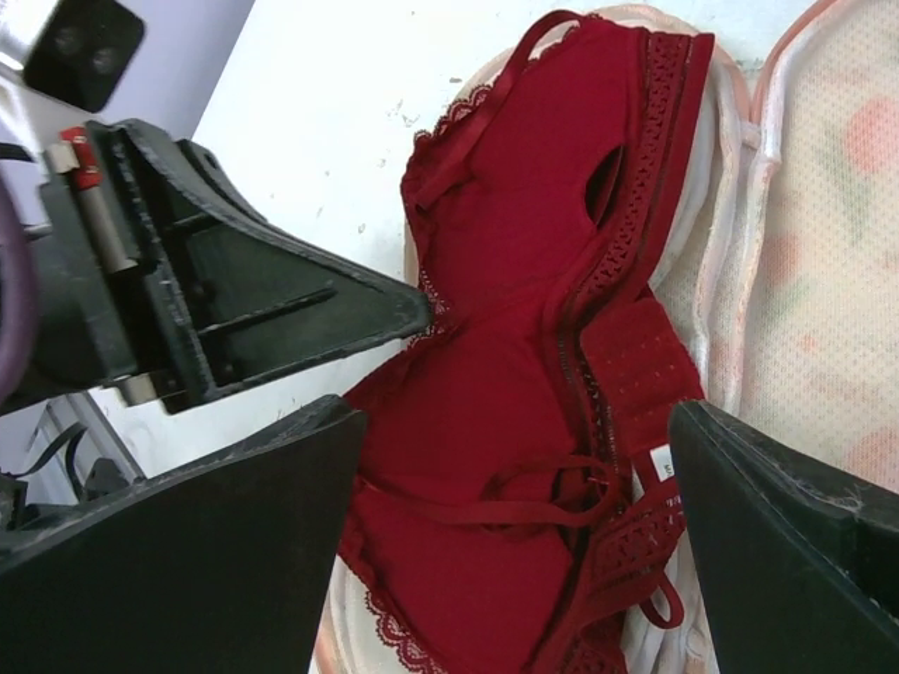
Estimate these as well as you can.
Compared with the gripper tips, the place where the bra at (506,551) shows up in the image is lower.
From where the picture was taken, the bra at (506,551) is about 9 inches away.
